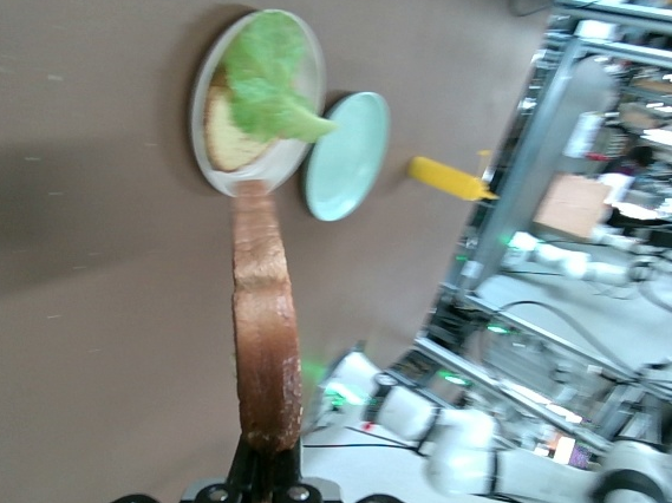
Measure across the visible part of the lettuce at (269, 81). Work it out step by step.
Physical span ≈ 12.5 cm
Opposite edges: (248, 24), (290, 137)
Span in the image = sqrt((290 - 248)^2 + (137 - 24)^2) = 121 px
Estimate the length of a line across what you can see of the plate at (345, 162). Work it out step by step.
Physical span ≈ 20.1 cm
Opposite edges: (321, 218), (374, 93)
Span in the image = sqrt((374 - 321)^2 + (218 - 93)^2) = 136 px
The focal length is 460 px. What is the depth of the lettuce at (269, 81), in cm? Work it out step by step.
Depth = focal length * physical span / span in the image = 460 * 12.5 / 121 = 47.5 cm
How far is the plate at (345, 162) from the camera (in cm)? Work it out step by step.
Depth = focal length * physical span / span in the image = 460 * 20.1 / 136 = 68.0 cm
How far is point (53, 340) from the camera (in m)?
0.453
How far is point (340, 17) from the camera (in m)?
0.573
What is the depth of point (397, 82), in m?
0.764
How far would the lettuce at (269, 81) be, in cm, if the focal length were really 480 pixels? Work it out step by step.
Depth = focal length * physical span / span in the image = 480 * 12.5 / 121 = 49.6 cm
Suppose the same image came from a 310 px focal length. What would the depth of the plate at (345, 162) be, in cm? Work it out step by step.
Depth = focal length * physical span / span in the image = 310 * 20.1 / 136 = 45.8 cm
